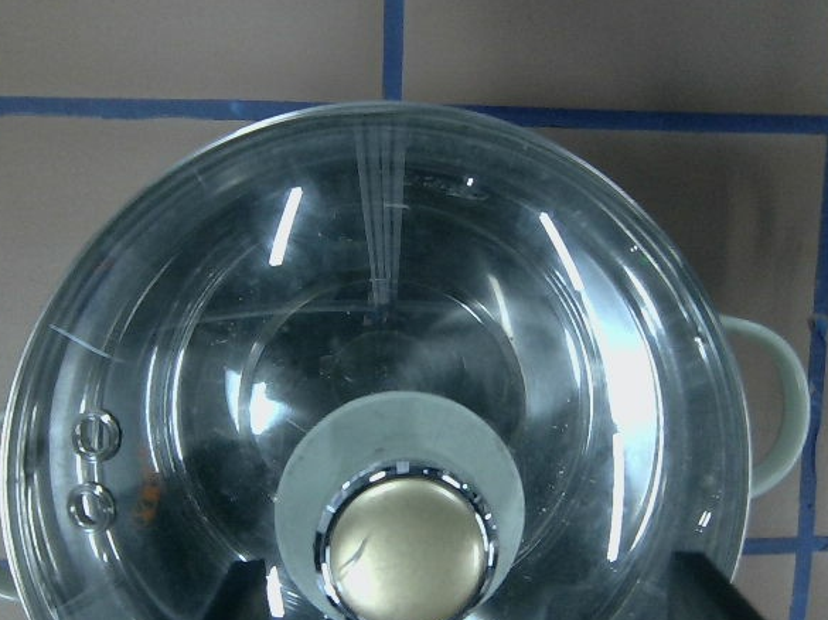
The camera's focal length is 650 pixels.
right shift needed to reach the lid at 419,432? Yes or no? no
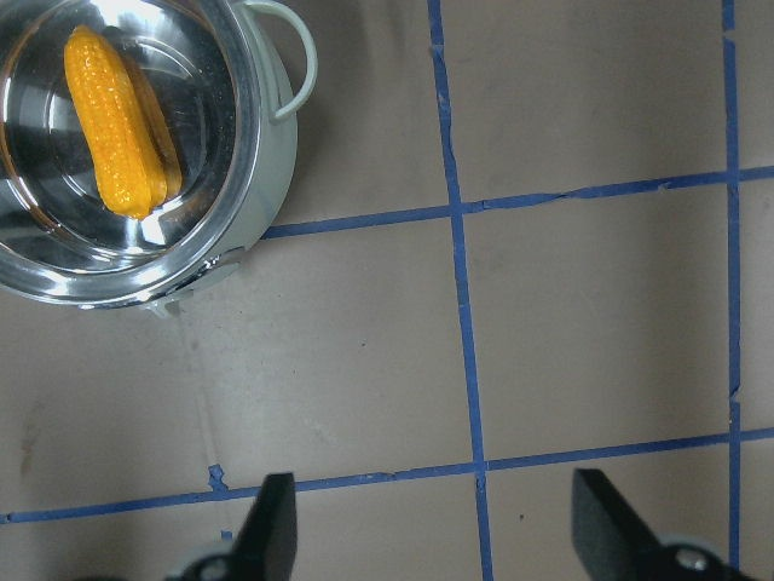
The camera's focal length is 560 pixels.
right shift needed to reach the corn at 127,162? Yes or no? no
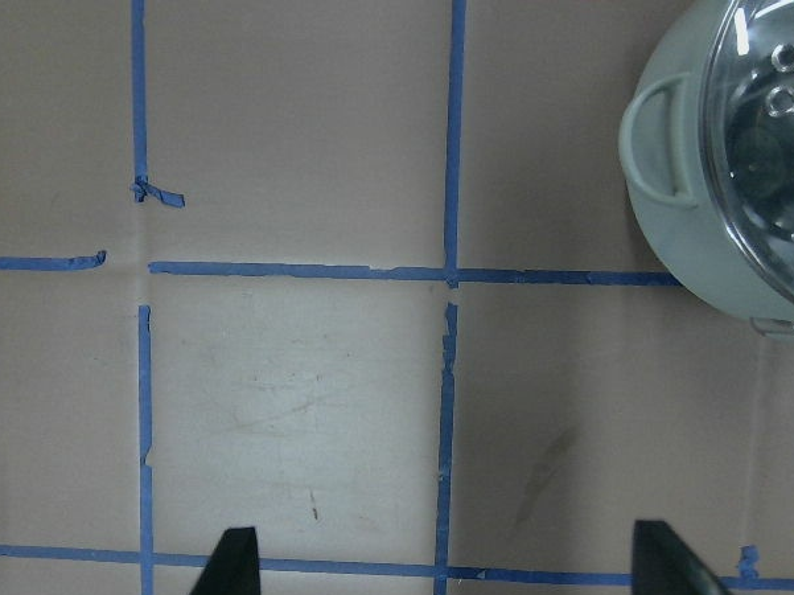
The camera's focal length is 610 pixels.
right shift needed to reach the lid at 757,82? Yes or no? yes
